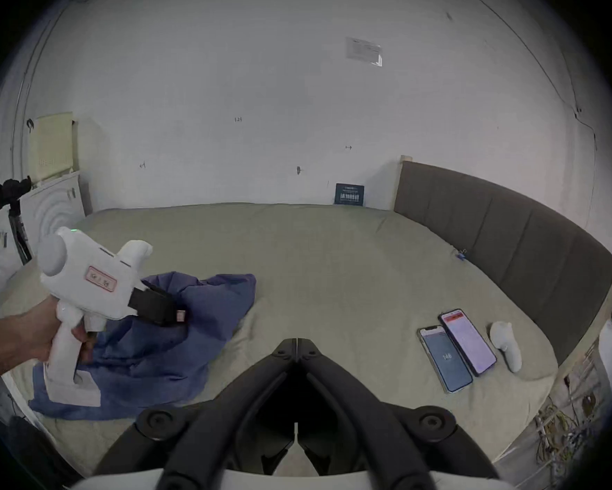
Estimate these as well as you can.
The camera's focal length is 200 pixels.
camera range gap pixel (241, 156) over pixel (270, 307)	0.615 meters
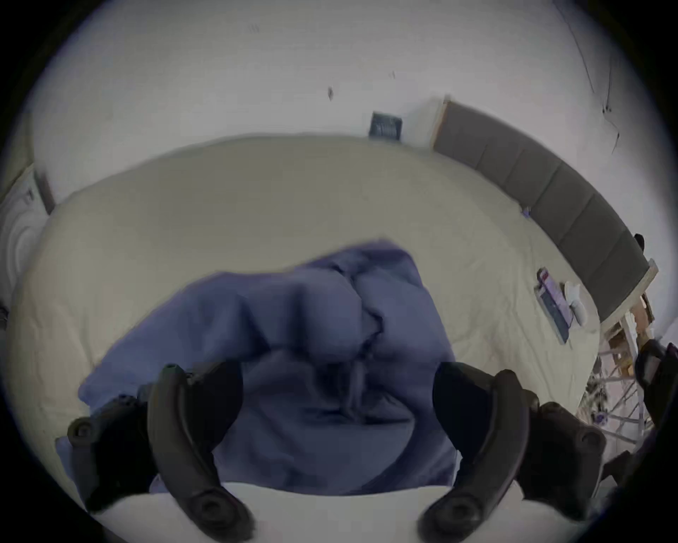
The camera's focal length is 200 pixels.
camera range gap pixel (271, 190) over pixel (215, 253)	0.109 meters
